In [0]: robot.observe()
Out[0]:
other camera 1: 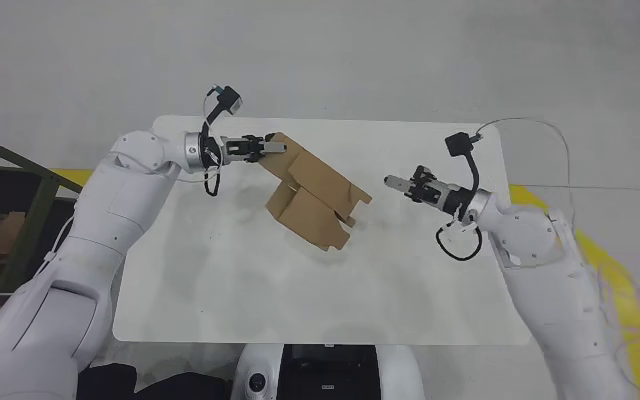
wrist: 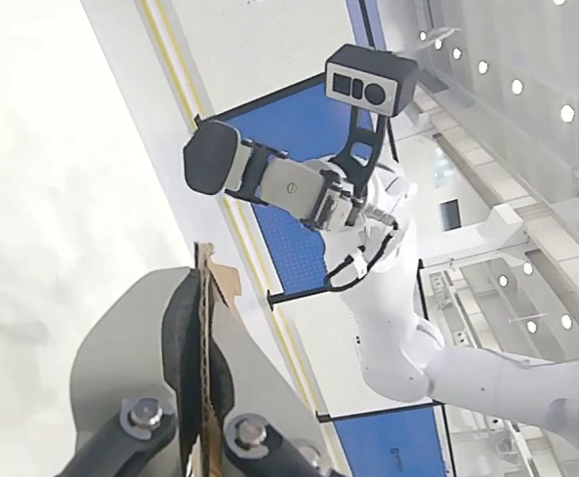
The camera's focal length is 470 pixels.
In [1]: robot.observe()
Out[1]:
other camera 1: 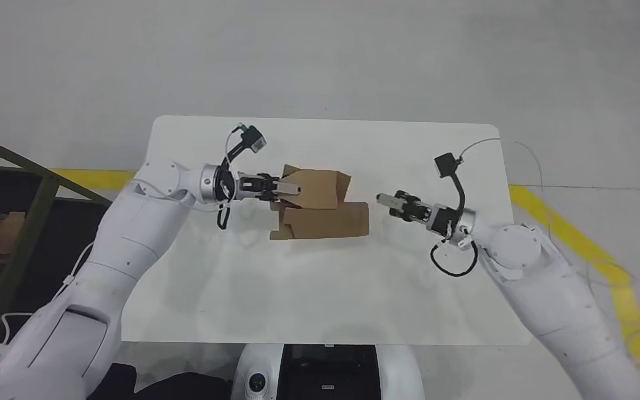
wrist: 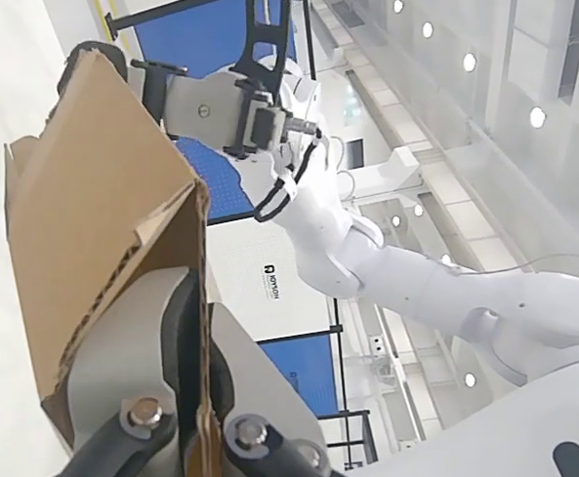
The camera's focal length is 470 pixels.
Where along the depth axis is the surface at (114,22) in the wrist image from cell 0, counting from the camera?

Roughly 2.36 m.

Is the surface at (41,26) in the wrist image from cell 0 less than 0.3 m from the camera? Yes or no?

No.

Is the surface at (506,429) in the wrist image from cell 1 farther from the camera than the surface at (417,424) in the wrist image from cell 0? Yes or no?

No.

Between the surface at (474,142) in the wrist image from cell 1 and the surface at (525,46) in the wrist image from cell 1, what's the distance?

Roughly 1.19 m.

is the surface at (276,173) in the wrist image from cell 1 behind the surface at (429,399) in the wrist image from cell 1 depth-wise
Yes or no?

No.

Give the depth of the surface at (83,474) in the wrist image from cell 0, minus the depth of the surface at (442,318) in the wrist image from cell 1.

-0.55 m.

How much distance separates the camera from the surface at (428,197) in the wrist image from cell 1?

Roughly 6.51 m.

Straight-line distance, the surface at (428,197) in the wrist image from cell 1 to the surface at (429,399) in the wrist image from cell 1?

Roughly 2.58 m.

